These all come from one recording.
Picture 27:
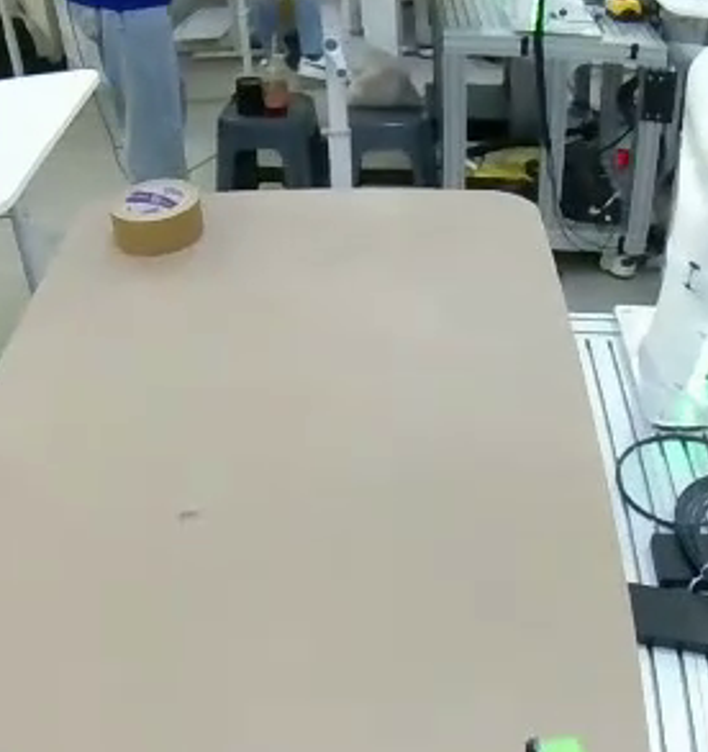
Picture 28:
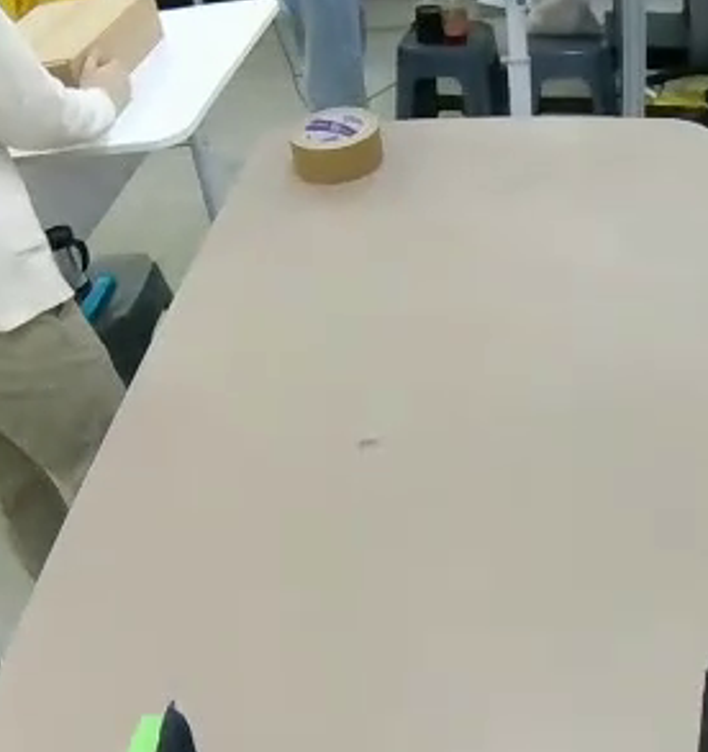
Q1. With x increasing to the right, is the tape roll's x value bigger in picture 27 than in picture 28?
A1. no

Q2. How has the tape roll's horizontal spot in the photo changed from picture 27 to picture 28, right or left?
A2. right

